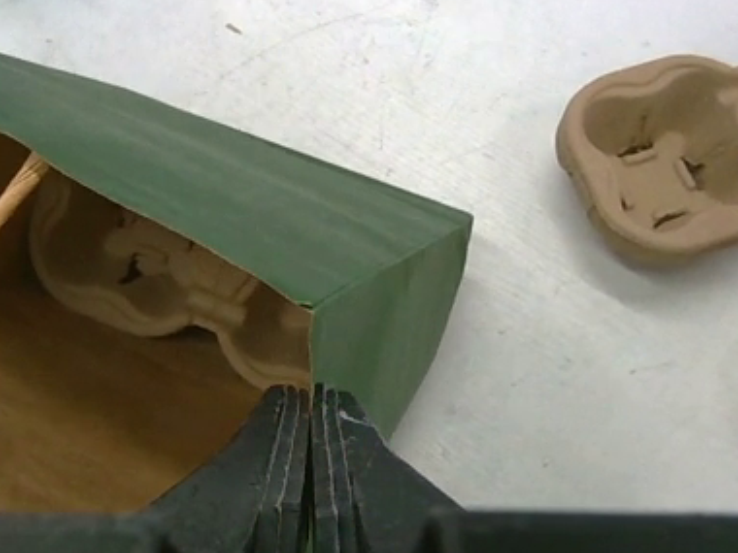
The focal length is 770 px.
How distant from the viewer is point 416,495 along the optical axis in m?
0.09

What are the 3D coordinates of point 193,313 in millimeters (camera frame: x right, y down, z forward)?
(-83, 17, 357)

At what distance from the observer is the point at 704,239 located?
376 mm

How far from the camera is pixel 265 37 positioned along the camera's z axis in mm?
493

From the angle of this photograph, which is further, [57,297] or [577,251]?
[577,251]

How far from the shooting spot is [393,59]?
48.6cm

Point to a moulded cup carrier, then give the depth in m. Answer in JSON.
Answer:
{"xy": [162, 290], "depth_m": 0.363}

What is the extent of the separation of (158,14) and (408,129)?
18.8 centimetres

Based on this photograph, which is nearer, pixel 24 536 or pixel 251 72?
pixel 24 536

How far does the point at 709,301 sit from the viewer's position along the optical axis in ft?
1.40

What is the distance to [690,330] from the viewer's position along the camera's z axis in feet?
1.38

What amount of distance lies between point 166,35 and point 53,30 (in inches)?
3.06

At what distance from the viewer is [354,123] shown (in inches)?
18.43

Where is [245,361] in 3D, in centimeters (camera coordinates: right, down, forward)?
(-5.7, 3.9, 34.7)

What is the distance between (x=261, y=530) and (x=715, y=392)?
0.38 meters

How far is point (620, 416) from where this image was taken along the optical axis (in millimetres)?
403

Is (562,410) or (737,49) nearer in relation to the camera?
(562,410)

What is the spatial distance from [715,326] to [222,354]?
26.2 cm
